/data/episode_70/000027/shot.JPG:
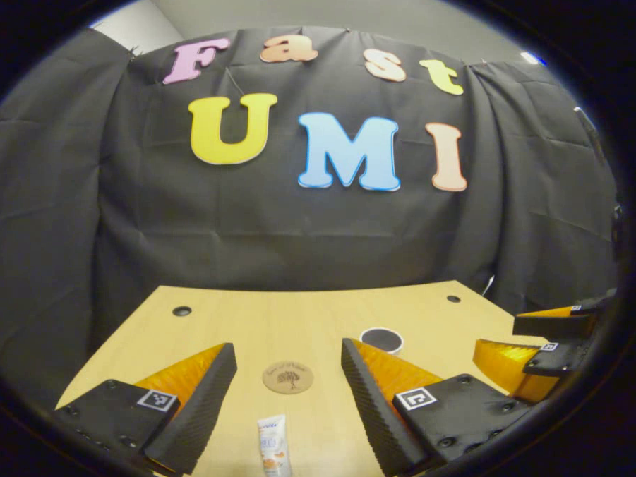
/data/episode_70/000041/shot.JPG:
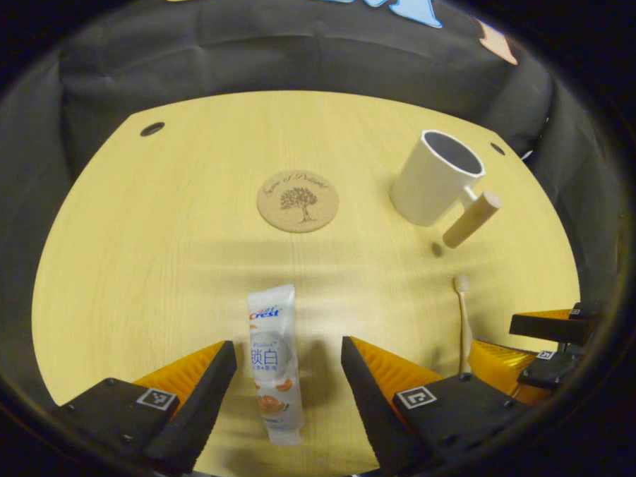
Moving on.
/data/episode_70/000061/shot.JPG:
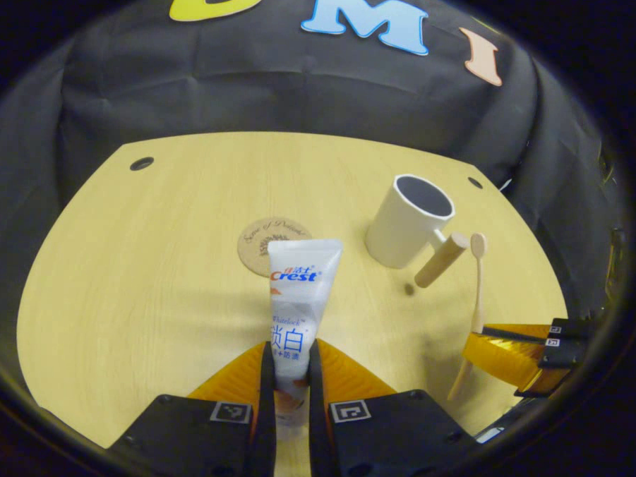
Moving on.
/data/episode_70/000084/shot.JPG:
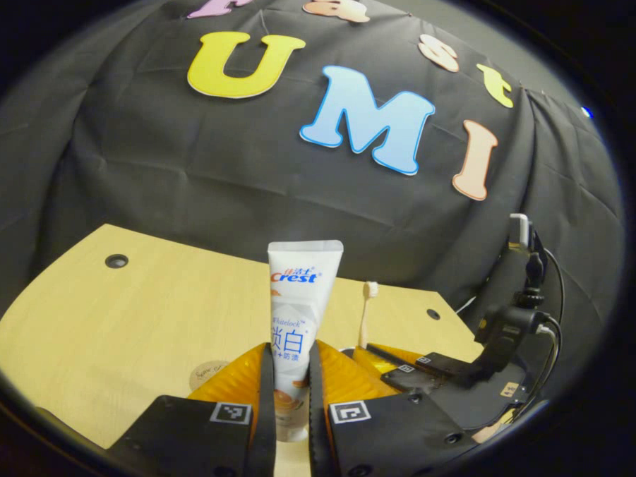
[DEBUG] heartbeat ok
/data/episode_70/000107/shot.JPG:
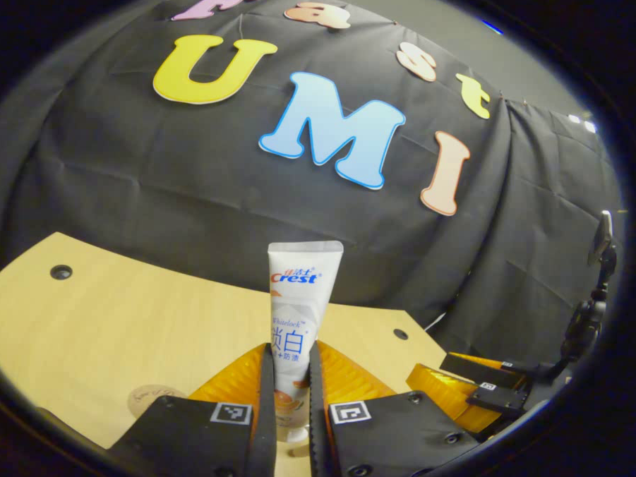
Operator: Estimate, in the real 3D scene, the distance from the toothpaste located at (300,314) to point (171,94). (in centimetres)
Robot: 75 centimetres
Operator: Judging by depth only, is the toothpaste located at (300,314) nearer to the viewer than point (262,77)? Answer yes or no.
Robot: Yes
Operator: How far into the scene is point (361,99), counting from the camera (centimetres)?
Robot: 60 centimetres
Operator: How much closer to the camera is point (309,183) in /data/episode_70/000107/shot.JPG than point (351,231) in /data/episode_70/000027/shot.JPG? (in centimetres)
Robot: 24 centimetres
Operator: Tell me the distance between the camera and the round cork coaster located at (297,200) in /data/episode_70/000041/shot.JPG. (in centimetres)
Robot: 26 centimetres
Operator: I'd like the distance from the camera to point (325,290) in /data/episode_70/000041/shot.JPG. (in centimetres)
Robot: 21 centimetres
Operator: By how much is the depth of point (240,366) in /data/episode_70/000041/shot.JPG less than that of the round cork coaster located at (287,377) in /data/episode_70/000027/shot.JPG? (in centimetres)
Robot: 21 centimetres
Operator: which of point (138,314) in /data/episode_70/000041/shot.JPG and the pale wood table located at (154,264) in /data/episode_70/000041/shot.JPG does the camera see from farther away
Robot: The pale wood table located at (154,264) in /data/episode_70/000041/shot.JPG
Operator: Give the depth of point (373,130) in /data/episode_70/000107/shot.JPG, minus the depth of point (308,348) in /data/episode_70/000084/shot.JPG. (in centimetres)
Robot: 54 centimetres
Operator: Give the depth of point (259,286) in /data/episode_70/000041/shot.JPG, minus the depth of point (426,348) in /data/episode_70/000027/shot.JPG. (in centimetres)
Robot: -26 centimetres
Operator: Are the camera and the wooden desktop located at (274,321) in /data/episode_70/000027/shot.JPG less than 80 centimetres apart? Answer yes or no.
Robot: Yes
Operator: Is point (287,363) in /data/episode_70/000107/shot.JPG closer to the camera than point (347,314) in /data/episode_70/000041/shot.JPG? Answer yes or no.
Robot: Yes
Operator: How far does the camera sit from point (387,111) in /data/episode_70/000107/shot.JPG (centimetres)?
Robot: 63 centimetres
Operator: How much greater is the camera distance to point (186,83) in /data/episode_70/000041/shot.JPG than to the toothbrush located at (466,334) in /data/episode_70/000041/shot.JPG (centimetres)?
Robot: 26 centimetres
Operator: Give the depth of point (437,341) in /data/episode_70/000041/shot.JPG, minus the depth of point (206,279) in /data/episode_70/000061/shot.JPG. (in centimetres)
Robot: -3 centimetres
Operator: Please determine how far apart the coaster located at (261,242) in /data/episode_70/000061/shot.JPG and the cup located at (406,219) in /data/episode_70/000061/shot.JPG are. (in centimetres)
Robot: 17 centimetres
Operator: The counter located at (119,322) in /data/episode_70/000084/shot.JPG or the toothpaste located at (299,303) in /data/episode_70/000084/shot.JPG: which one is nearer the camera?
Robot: The toothpaste
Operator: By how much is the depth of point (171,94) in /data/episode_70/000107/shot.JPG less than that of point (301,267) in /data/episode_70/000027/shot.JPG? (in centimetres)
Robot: 46 centimetres
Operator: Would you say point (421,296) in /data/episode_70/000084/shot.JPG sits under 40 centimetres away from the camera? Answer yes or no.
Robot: No
